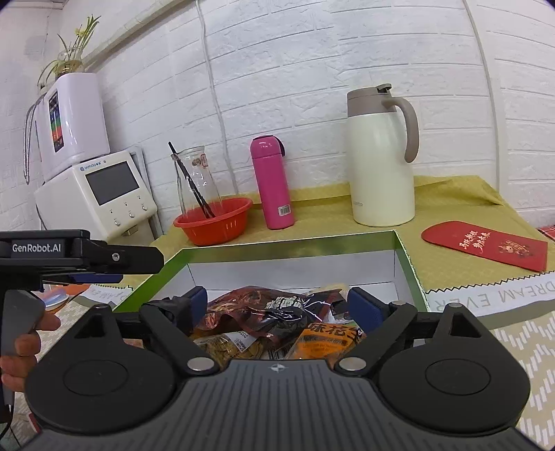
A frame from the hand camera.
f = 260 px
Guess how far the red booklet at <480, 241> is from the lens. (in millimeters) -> About 309 millimeters
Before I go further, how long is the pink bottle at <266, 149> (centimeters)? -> About 20.1 centimeters
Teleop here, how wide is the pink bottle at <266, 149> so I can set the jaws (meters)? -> About 0.061 meters
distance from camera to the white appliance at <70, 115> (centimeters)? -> About 49.5 centimeters
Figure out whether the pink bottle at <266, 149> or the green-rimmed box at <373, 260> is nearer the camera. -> The green-rimmed box
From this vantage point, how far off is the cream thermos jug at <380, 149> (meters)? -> About 0.420 meters
